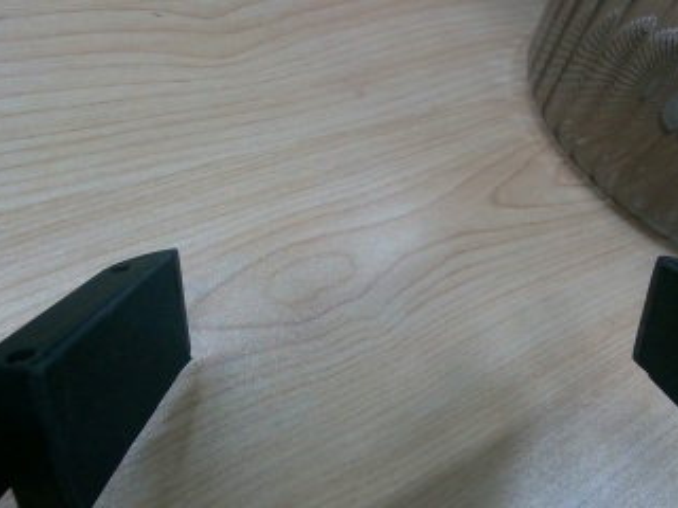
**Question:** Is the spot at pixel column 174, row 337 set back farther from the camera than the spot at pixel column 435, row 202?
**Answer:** no

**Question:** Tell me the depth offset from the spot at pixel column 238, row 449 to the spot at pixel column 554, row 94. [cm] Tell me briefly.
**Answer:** Roughly 7 cm farther from the camera.

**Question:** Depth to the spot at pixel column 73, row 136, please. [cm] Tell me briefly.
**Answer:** Somewhere near 14 cm.

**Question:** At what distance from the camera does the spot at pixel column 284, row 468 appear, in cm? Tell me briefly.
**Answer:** 10 cm or so.

